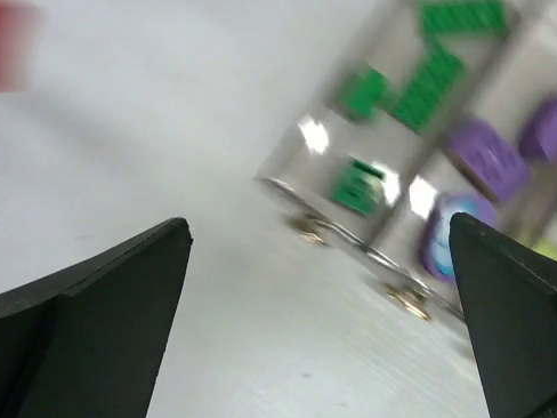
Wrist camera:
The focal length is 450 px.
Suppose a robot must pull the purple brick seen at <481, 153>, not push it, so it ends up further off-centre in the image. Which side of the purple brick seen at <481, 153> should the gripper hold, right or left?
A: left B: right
B: right

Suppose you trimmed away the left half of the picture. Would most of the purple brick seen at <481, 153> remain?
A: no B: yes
B: yes

